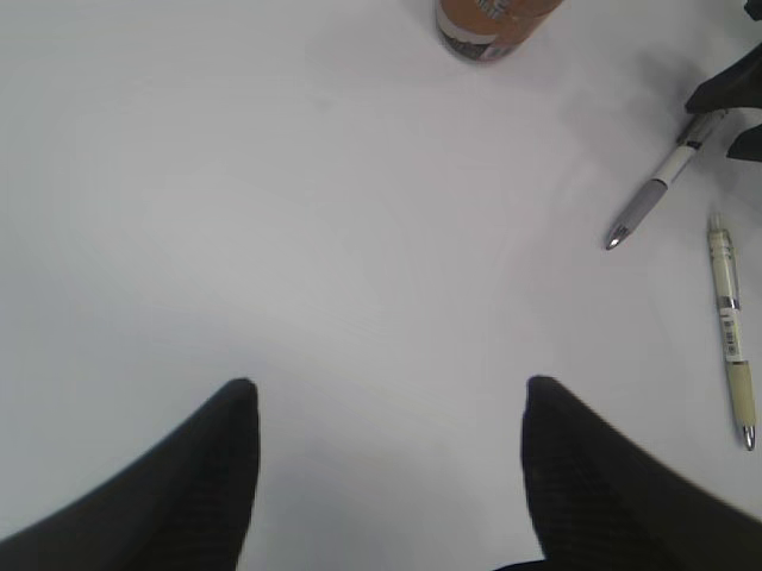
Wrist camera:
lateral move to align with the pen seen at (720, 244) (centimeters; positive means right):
+20.3
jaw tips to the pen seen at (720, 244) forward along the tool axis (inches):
9.5
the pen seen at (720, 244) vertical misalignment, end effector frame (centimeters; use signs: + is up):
-4.4
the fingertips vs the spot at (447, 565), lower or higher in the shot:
higher
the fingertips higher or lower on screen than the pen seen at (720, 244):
lower
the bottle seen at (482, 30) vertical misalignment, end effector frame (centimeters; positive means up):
+7.7
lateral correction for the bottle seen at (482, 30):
right
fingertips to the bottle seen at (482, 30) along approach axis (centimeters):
23.1
